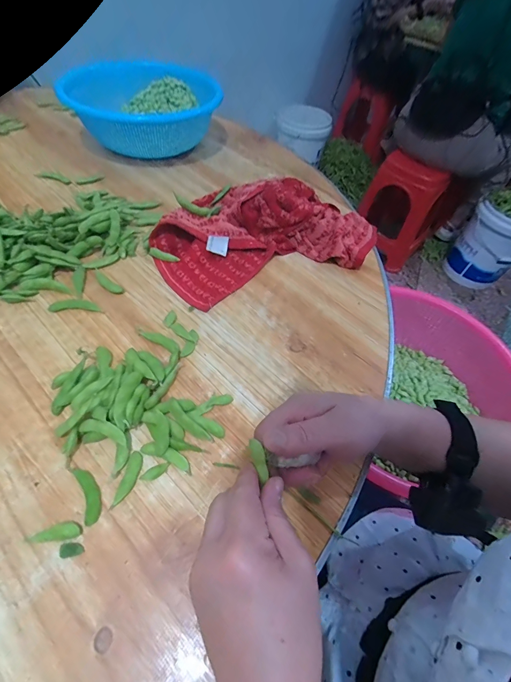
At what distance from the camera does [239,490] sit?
19.1 centimetres

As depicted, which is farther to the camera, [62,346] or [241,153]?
[241,153]

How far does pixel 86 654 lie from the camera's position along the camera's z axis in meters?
0.212

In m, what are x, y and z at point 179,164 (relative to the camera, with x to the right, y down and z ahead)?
(-0.151, -0.348, 0.615)

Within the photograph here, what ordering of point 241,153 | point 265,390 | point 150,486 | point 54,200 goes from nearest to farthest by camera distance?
1. point 150,486
2. point 265,390
3. point 54,200
4. point 241,153

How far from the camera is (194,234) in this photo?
0.439 meters

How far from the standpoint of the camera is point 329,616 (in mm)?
337

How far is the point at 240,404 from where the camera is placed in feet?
1.071

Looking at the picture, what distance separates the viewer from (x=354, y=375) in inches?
14.09

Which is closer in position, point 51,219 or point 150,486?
point 150,486

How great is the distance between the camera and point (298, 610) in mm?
154

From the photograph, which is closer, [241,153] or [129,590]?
[129,590]

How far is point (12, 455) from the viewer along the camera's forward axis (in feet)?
0.924

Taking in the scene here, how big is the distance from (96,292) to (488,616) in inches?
17.93

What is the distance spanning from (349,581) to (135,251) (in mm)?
504

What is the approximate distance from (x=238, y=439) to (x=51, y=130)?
761 mm

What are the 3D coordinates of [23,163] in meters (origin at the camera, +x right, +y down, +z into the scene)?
(-0.426, -0.327, 0.572)

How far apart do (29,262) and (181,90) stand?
0.534m

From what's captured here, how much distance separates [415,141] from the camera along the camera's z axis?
176.1 centimetres

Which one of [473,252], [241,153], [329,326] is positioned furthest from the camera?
[473,252]

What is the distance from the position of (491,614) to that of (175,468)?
235 mm

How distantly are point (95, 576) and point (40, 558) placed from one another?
0.046m

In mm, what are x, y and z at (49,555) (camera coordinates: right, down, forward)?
(-161, 167, 243)
